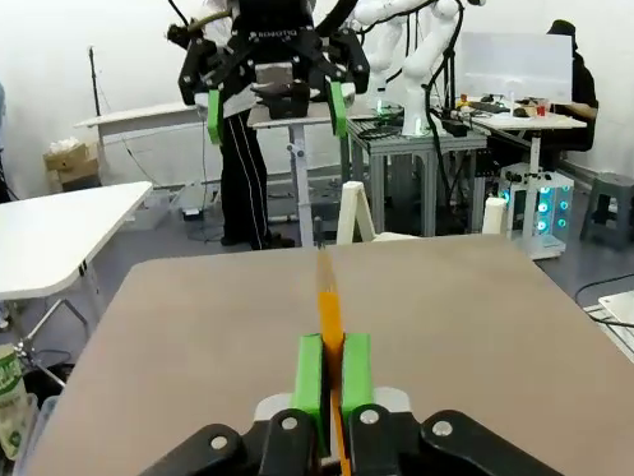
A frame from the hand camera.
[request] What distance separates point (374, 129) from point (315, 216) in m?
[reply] 0.80m
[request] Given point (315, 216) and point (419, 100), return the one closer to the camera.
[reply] point (419, 100)
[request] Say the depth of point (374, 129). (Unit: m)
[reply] 2.47m
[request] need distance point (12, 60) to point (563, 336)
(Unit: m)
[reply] 4.70m
